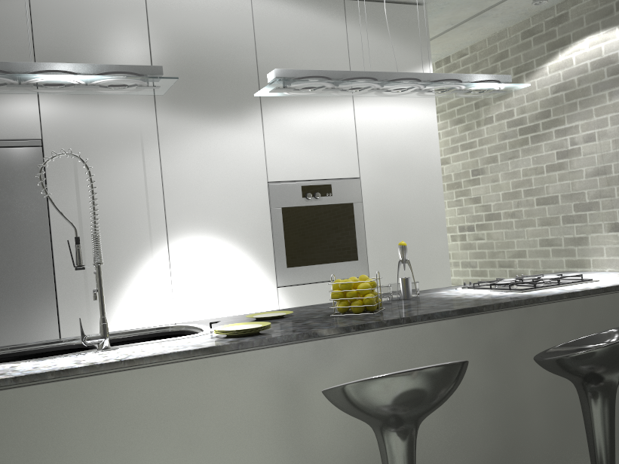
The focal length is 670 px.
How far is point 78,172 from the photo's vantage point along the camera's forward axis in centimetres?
393

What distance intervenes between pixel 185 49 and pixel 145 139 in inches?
25.3

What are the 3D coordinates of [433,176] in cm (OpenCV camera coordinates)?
(92, -41, 499)

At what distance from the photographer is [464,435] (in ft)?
8.80

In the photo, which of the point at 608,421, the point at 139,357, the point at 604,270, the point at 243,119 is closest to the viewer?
the point at 139,357

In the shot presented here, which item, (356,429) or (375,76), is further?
(375,76)

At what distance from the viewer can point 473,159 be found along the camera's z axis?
251 inches

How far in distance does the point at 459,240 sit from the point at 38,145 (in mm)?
4195

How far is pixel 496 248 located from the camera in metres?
6.17

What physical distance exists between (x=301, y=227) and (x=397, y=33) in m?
1.63

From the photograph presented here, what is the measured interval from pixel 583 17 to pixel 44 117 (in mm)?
3928

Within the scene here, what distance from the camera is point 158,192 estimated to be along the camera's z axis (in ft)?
13.5

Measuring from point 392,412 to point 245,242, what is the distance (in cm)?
256

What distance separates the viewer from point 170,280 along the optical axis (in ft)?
13.5

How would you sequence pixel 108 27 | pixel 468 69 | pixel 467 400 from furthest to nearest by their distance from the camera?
pixel 468 69
pixel 108 27
pixel 467 400

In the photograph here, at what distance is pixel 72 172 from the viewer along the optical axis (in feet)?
12.8

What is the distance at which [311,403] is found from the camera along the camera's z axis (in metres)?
2.41

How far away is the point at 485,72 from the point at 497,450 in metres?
4.20

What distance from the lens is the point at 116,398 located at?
212 centimetres

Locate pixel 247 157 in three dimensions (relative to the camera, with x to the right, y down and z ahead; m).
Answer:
(-0.40, -0.48, 4.38)

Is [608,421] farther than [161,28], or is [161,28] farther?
[161,28]

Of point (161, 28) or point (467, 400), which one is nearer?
point (467, 400)

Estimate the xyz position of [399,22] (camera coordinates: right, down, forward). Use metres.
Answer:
(0.66, -1.53, 4.93)
